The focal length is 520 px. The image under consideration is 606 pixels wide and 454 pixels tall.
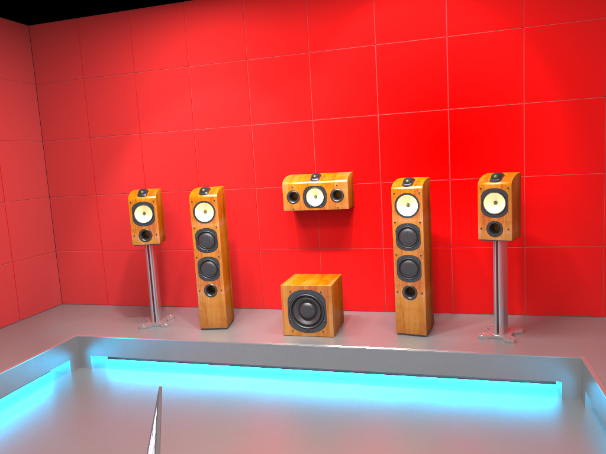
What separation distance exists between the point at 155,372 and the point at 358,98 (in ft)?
8.16

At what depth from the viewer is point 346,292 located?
4125mm

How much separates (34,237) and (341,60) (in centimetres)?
303

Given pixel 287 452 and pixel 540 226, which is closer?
pixel 287 452

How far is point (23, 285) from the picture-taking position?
4.46 metres

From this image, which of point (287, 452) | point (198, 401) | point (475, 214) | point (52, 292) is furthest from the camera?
point (52, 292)

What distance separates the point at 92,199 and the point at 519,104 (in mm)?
3555

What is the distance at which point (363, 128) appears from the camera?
391cm

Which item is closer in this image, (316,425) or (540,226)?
(316,425)

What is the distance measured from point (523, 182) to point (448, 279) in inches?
34.3

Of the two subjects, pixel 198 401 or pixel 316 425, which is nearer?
pixel 316 425

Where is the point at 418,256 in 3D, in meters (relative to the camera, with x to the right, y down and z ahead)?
(0.75, 0.19, 3.40)

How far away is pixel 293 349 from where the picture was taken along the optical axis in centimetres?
345

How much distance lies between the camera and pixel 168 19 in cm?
421

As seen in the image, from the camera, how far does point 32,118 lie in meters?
4.59

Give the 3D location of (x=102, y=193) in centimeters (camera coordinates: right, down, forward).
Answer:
(-176, -30, 460)

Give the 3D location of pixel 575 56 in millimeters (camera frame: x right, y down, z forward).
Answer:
(1800, -1128, 3467)

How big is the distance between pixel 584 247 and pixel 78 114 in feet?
13.6

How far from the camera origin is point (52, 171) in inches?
186

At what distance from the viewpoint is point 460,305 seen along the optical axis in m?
3.90

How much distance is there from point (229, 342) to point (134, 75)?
93.4 inches

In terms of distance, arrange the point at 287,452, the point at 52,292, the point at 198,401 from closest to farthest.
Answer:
the point at 287,452, the point at 198,401, the point at 52,292

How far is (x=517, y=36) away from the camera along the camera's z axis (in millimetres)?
3544
